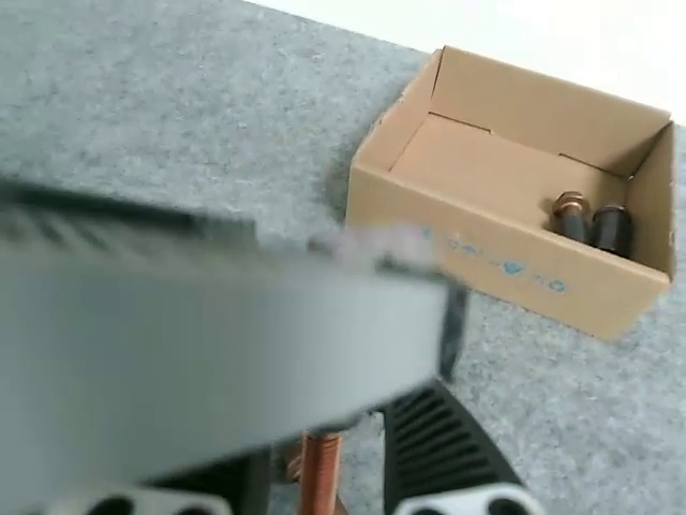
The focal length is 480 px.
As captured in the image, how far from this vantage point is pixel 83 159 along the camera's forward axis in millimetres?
290

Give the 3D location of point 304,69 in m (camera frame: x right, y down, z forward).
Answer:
(-0.041, -0.151, 0.389)

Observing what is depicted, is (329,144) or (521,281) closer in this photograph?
(521,281)

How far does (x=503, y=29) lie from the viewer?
38.8cm

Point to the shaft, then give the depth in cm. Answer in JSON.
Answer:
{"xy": [318, 470], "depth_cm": 12.2}

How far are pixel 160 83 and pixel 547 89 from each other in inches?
10.62

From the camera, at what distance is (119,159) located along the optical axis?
0.293m

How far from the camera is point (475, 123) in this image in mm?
347

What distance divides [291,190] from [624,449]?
0.695 ft

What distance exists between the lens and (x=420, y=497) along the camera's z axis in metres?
0.079

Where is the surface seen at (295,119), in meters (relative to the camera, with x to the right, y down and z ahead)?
(-0.043, -0.097, 0.340)

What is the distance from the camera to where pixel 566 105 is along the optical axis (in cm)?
31.4

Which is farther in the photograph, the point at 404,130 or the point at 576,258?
the point at 404,130

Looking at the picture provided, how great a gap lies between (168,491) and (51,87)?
14.09 inches

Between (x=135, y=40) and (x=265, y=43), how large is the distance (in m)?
0.104

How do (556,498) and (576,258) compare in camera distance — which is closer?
(556,498)

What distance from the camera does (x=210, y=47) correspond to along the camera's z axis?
398mm

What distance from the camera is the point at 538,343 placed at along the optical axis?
23.2cm
